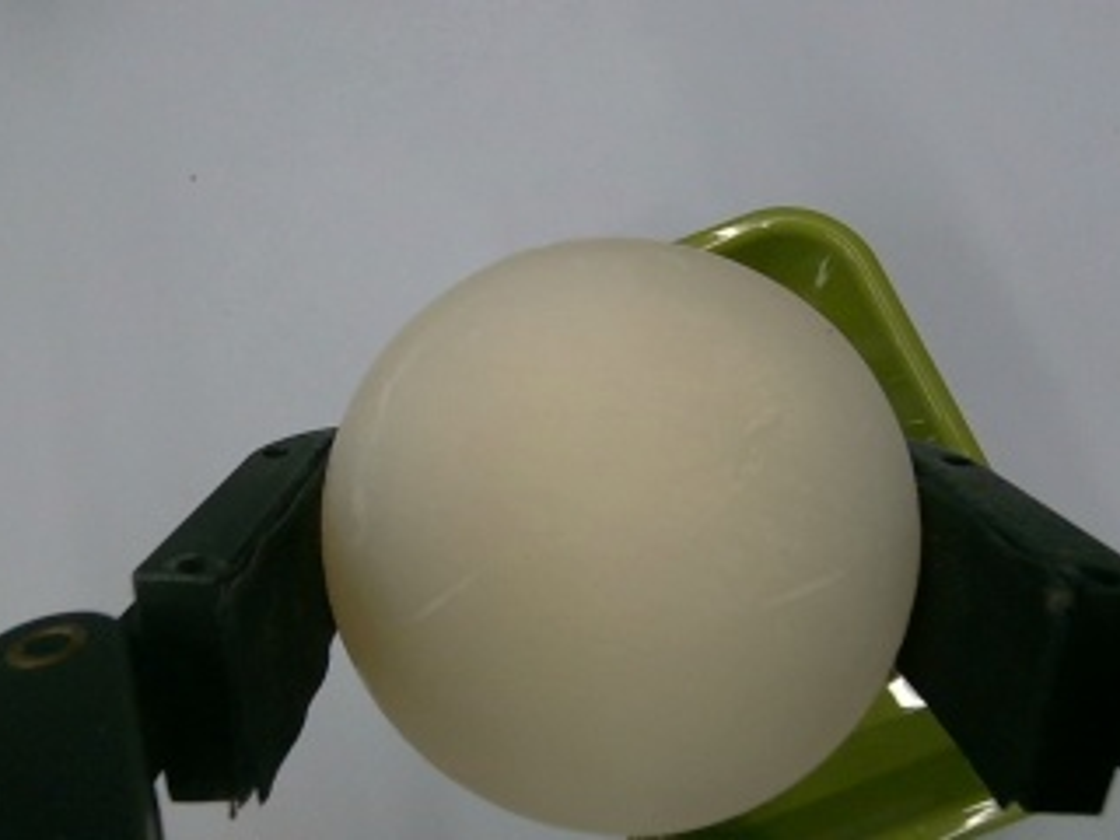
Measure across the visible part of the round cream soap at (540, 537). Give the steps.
Actual span: about 6.4 cm
Opposite edges: (323, 537), (918, 537)
Span in the image = 918 - 323 = 595 px
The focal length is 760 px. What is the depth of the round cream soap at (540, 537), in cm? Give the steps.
Distance = focal length * actual span / span in the image = 760 * 6.4 / 595 = 8.2 cm
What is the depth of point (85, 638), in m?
0.07
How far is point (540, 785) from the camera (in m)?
0.08
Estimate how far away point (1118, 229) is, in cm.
19.7
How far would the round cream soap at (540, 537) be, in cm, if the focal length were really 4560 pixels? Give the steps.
Distance = focal length * actual span / span in the image = 4560 * 6.4 / 595 = 49.0 cm
